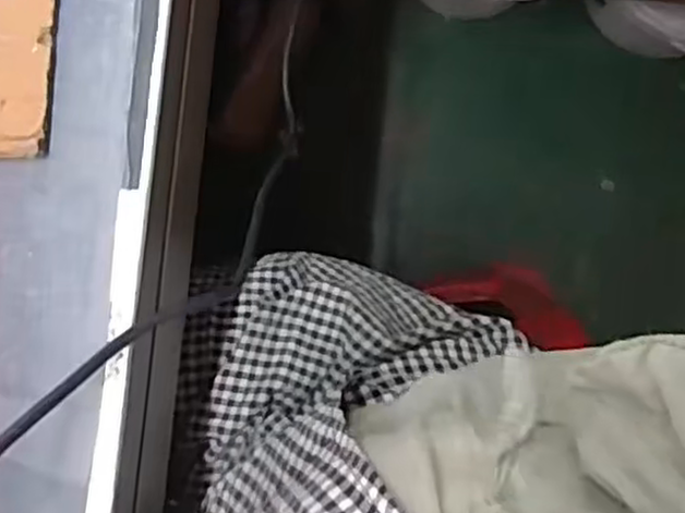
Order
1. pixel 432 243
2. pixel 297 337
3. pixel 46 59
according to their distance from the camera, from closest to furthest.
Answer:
pixel 46 59
pixel 297 337
pixel 432 243

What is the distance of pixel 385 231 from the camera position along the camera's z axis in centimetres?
113.4

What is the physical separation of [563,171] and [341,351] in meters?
0.731

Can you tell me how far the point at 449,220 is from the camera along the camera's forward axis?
1.156 metres

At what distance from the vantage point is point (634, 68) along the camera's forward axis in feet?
3.695

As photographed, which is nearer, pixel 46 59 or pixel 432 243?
pixel 46 59

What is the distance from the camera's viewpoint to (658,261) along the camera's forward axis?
3.711 ft

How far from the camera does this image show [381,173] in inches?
44.70

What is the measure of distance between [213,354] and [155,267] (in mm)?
135

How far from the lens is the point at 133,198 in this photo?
37.6cm

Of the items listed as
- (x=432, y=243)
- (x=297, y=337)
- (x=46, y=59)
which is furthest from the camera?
(x=432, y=243)

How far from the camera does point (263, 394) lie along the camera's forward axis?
51.1 centimetres

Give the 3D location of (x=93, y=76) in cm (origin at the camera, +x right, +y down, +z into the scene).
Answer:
(-12.3, -8.9, 37.2)

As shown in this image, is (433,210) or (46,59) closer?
(46,59)

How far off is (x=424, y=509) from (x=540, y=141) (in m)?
0.957

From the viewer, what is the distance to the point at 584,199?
1153mm

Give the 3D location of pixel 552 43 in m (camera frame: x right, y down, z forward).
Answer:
(0.292, -0.306, 1.144)

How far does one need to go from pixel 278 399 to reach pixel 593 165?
78.0cm

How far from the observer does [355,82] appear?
108.7 cm

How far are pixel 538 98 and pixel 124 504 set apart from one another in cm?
91.7

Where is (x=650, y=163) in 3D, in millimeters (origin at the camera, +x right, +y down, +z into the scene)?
(414, -131, 1131)

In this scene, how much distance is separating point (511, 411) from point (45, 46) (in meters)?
0.270
